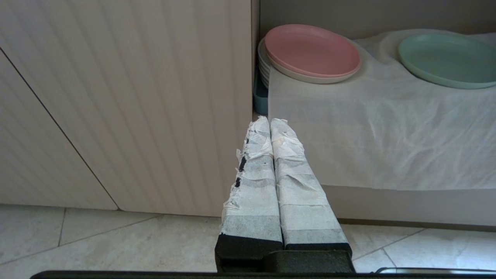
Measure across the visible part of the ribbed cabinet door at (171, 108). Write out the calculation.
Real span ≈ 39.0 cm
Endpoints: (47, 108), (251, 108)
Span in pixels = 251 - 47 = 204 px
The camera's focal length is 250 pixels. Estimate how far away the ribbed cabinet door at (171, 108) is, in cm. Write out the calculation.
Distance from the camera = focal length · real span / span in pixels = 250 · 39.0 / 204 = 47.8 cm
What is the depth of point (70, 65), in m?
0.406
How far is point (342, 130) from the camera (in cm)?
49.0
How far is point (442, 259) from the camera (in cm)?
70.2
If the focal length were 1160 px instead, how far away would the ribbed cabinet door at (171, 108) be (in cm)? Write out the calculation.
Distance from the camera = focal length · real span / span in pixels = 1160 · 39.0 / 204 = 221.8 cm
